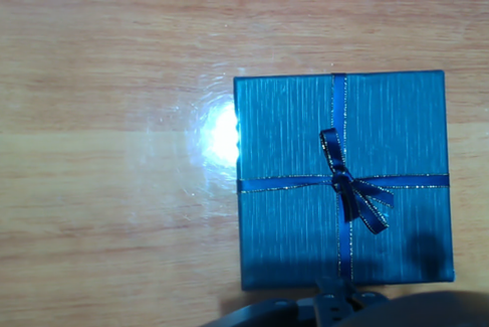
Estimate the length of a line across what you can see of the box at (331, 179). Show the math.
Real size ≈ 14.8 cm
Endpoints: (238, 183), (448, 175)
Apparent size = sqrt((448 - 238)^2 + (183 - 175)^2) = 210 px
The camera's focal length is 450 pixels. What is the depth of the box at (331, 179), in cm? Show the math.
Depth = focal length * real size / apparent size = 450 * 14.8 / 210 = 31.7 cm
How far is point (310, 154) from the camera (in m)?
0.318
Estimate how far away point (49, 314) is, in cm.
38.5
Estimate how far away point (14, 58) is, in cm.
38.9
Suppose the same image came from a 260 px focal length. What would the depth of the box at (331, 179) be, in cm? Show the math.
Depth = focal length * real size / apparent size = 260 * 14.8 / 210 = 18.3 cm
